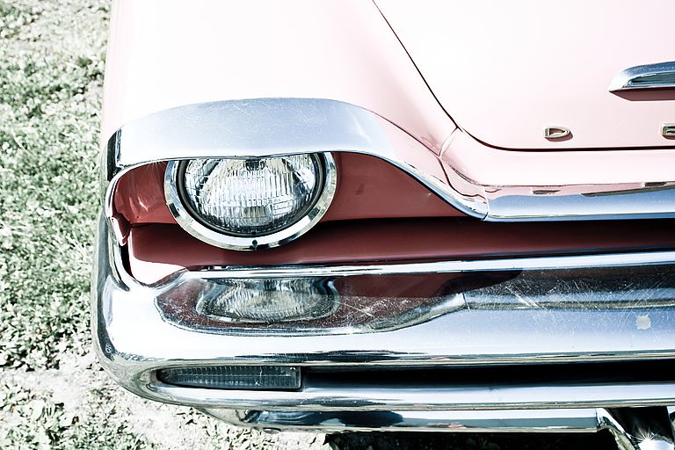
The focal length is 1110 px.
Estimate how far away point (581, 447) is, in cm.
193.3
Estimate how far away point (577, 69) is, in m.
1.381
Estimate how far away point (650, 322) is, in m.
1.365
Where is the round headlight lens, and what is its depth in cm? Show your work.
Location: (250, 192)
Endpoints: (182, 195), (321, 188)
Apparent size = √((321 − 182)² + (195 − 188)²) = 139 px
Physical size ≈ 17.0 cm
Depth = focal length × physical size / apparent size = 1110 × 17.0 / 139 = 135.8 cm
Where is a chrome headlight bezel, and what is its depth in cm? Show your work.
Location: (250, 240)
Endpoints: (173, 215), (330, 205)
Apparent size = √((330 − 173)² + (215 − 205)²) = 157 px
Physical size ≈ 19.3 cm
Depth = focal length × physical size / apparent size = 1110 × 19.3 / 157 = 136.5 cm
